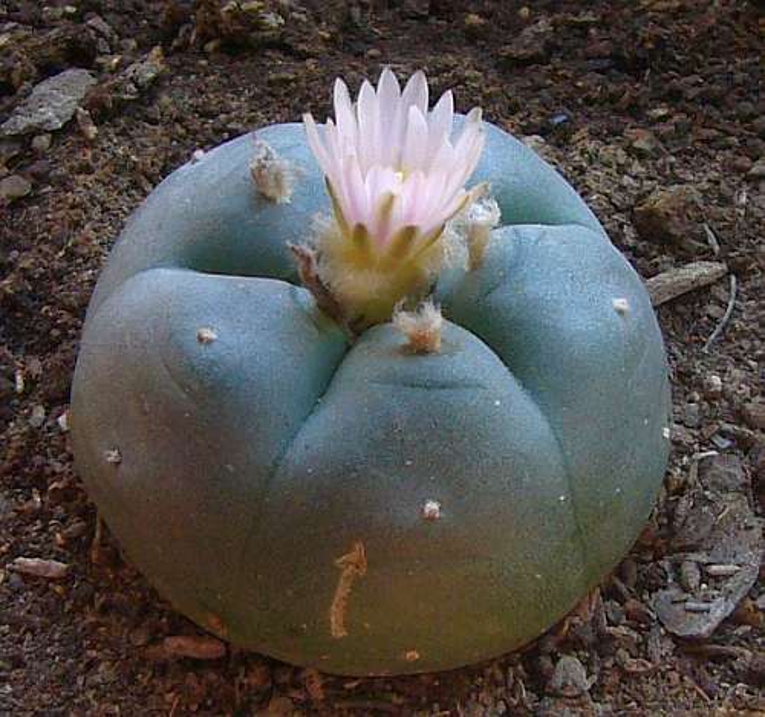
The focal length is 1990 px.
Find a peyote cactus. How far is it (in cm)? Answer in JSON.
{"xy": [371, 395], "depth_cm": 18.8}
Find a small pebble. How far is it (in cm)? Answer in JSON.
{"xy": [195, 647], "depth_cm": 21.6}
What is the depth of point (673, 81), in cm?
28.2
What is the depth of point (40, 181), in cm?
26.7
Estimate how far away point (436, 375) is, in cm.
18.8
